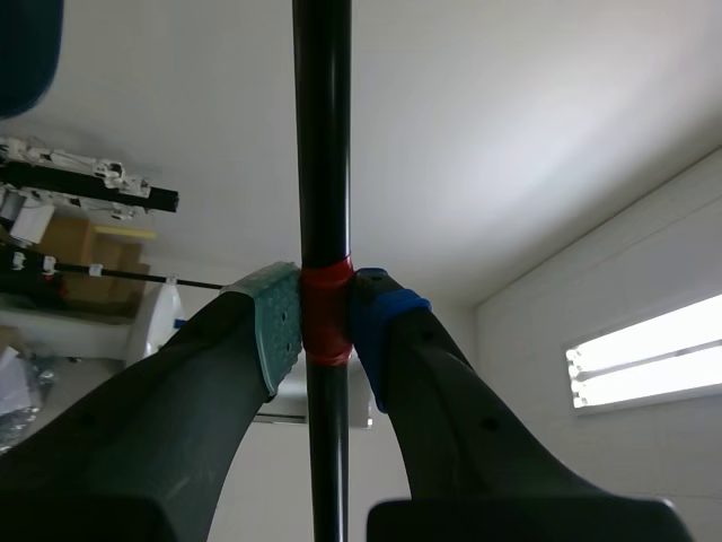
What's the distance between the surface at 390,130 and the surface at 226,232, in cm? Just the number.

105

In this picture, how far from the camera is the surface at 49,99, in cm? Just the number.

143

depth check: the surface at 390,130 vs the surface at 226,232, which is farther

surface at 226,232

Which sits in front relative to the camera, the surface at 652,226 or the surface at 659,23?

surface at 659,23

